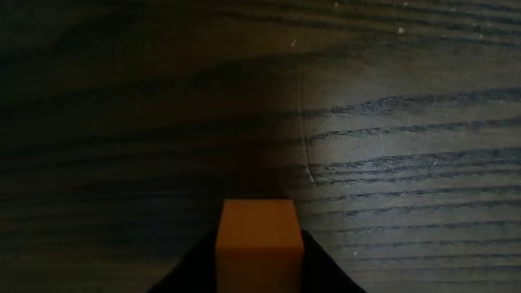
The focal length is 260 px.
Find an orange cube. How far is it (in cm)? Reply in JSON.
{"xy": [259, 245], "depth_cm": 7.3}
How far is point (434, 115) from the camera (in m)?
0.089
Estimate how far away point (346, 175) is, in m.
0.096
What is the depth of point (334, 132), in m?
0.091
